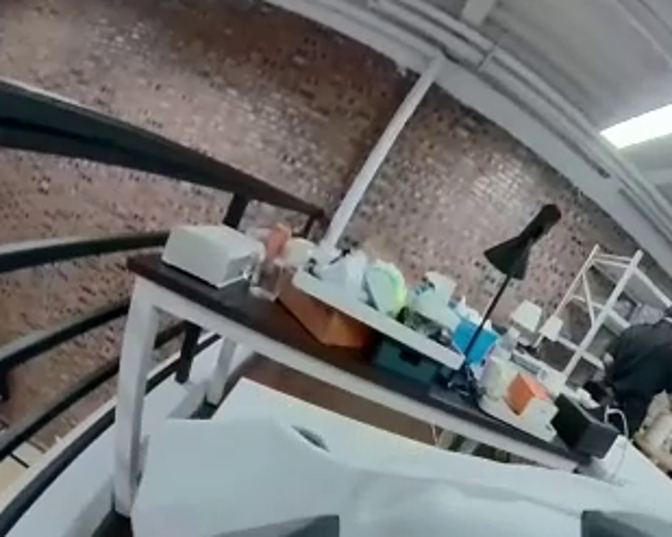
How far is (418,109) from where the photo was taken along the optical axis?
2705 mm

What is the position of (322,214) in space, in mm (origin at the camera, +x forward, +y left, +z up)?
(2781, 108, 433)

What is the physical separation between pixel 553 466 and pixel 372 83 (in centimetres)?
296.6

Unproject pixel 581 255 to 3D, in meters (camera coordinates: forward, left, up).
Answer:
(2.595, -2.268, 0.246)

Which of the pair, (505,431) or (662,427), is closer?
(505,431)

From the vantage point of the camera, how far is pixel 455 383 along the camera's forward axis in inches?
27.23

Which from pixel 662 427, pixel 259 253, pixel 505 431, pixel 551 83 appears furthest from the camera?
pixel 551 83

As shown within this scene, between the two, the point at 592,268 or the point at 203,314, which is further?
the point at 592,268

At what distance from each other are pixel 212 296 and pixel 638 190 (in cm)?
321.8

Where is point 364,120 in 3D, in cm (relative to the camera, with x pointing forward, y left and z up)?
(276.5, -18.1, 121.6)

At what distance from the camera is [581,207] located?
2575 mm

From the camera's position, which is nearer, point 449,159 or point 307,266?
point 307,266

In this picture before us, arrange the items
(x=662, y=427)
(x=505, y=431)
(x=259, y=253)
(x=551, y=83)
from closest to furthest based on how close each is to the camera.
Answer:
(x=505, y=431)
(x=259, y=253)
(x=662, y=427)
(x=551, y=83)

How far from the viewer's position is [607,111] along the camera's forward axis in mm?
2172

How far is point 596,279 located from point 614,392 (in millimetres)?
1805

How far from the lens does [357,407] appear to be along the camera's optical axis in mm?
1895

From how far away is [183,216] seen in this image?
9.737 ft

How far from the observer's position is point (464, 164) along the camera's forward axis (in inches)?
105.73

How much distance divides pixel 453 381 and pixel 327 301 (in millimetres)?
354

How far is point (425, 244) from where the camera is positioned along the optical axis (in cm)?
276.1

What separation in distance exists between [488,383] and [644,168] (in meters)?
2.750

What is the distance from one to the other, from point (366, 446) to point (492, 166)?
2.860m

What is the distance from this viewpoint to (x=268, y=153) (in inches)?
112.87
